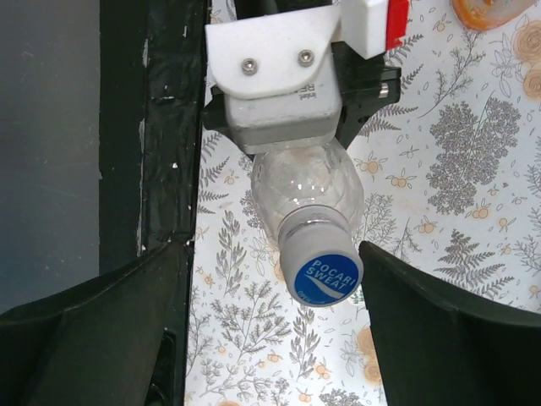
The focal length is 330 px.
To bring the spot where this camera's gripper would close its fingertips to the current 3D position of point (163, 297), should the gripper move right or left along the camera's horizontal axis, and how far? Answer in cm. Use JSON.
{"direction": "left", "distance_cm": 4.0}

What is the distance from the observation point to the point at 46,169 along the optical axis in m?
0.41

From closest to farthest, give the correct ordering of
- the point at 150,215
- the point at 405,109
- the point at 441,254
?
the point at 405,109 → the point at 441,254 → the point at 150,215

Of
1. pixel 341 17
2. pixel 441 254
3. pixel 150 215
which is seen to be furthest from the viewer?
pixel 150 215

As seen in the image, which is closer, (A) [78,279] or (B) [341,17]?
(B) [341,17]

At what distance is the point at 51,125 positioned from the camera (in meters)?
0.40

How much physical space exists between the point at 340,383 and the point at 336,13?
0.43 metres

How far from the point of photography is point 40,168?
41.3cm

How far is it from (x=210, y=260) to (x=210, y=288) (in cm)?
3.6

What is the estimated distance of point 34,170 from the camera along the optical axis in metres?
0.41

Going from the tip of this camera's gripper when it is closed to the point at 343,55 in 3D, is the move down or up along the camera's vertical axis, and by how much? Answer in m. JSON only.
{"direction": "up", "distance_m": 0.073}

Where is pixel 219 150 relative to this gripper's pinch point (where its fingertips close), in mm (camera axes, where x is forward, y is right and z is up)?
(235, -58, 83)

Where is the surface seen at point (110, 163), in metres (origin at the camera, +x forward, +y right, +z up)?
(0.400, -0.195, 0.052)

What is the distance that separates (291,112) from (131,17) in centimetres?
34.8

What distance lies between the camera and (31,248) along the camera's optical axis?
43.5 centimetres

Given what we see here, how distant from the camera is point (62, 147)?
15.92 inches

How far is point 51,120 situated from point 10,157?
0.08 m

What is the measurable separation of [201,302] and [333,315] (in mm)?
166

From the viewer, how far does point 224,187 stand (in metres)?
0.39

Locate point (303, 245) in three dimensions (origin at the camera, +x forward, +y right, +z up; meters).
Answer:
(0.125, 0.012, -0.015)

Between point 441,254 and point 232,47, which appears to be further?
point 441,254

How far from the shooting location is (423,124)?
35.6 centimetres

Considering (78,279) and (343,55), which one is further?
(78,279)

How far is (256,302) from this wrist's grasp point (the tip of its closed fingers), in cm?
28.2

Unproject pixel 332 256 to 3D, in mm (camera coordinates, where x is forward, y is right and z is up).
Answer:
(120, 22, -18)

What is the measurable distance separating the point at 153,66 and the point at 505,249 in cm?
45.0

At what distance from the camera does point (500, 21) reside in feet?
0.99
